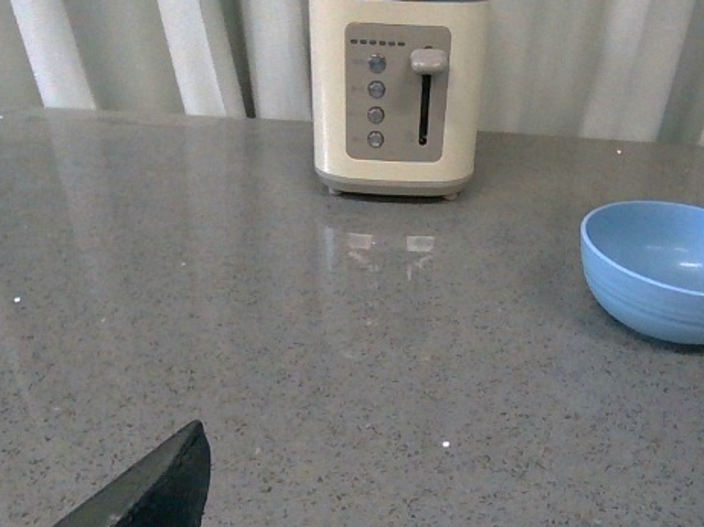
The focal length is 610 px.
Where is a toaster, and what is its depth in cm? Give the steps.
Pixel: (398, 32)
Edge pixels: (311, 76), (480, 83)
Apparent size = √((480 − 311)² + (83 − 76)²) = 169 px
Real size ≈ 14.8 cm
Depth = focal length × real size ÷ apparent size = 610 × 14.8 ÷ 169 = 53.4 cm
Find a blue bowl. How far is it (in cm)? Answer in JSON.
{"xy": [686, 273], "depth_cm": 45.1}
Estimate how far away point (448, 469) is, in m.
0.30
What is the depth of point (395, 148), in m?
0.55
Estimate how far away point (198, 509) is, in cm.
9.5
